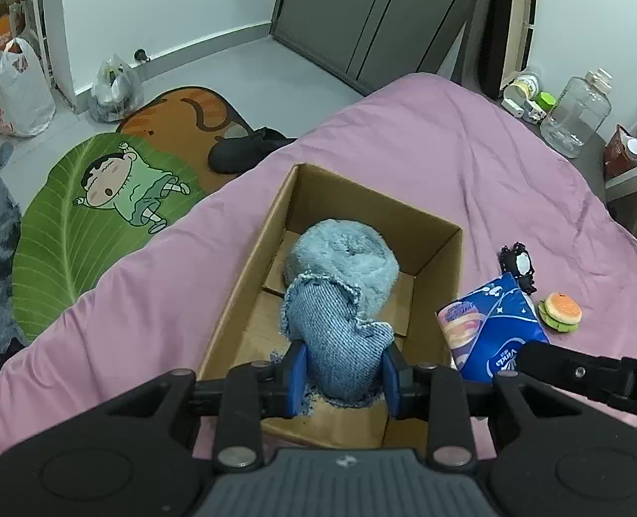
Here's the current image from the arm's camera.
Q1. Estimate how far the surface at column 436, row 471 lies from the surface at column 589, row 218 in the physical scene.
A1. It comes to 65.1 cm.

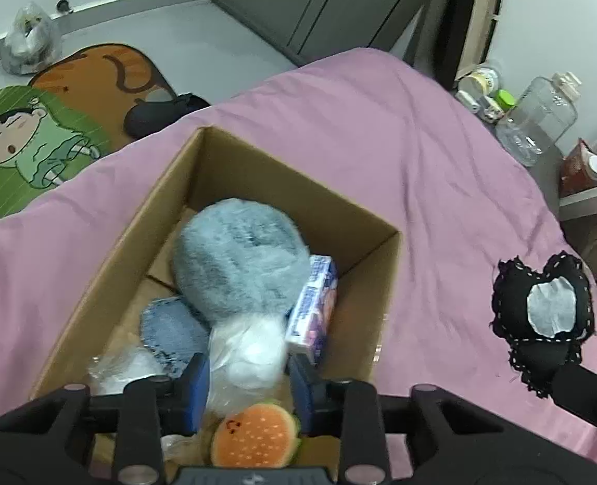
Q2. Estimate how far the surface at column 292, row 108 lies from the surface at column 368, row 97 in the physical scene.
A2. It comes to 12.7 cm.

